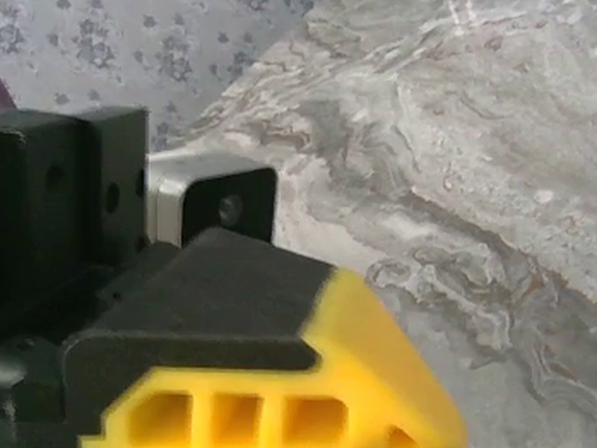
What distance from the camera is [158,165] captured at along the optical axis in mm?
187

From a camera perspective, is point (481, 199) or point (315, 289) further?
point (481, 199)

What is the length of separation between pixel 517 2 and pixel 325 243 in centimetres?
25.2

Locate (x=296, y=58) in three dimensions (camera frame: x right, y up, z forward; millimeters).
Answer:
(-2, 154, 636)

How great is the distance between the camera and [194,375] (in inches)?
3.93

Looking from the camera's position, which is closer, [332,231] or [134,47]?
[332,231]

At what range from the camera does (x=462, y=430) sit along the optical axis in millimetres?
121

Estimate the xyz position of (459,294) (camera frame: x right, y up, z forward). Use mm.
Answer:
(88, -40, 373)

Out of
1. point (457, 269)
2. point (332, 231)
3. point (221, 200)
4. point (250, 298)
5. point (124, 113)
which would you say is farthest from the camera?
point (332, 231)

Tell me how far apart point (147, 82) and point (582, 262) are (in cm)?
47.4

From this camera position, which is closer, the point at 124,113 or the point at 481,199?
the point at 124,113

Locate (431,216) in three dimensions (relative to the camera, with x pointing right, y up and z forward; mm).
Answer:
(82, 4, 423)

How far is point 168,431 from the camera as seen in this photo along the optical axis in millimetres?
104

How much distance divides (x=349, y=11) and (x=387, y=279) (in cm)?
34.3

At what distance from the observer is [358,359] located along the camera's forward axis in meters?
0.104

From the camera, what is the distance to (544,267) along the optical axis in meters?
0.361

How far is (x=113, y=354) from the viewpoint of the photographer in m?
0.097

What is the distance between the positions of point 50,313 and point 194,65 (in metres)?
0.624

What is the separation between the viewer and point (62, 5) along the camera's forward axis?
608mm

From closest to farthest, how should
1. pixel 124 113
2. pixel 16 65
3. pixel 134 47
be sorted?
pixel 124 113
pixel 16 65
pixel 134 47

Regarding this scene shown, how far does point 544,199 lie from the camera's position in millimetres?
392

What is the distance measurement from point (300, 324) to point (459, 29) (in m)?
0.488
